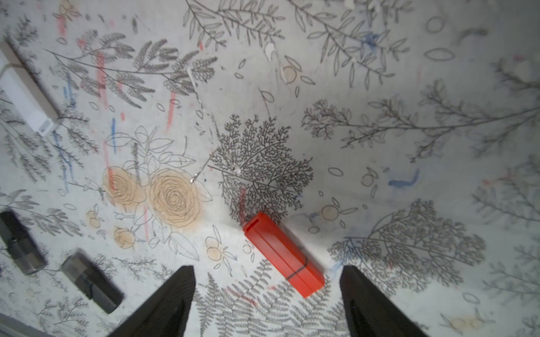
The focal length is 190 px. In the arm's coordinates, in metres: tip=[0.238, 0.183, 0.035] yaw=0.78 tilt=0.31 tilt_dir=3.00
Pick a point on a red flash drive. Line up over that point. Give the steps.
Red flash drive: at (263, 232)
Going straight down, the gripper lands at: (274, 253)
Error right in the picture ≈ -0.006 m
Error up in the picture ≈ 0.012 m
Picture right, in the arm's axes = (cos(yaw), sin(yaw)) = (cos(0.78), sin(0.78)) = (0.711, 0.703)
Picture up, in the arm's axes = (-sin(yaw), cos(yaw)) = (-0.703, 0.711)
Move = error right × picture right + error up × picture up = -0.006 × (0.711, 0.703) + 0.012 × (-0.703, 0.711) = (-0.013, 0.004) m
Target = tip + move = (0.238, 0.183) + (-0.013, 0.004) = (0.225, 0.187) m
Distance to move = √((-0.013)² + 0.004²) = 0.014 m
Lined up before moving (within 0.02 m)? 0.014 < 0.02, so yes
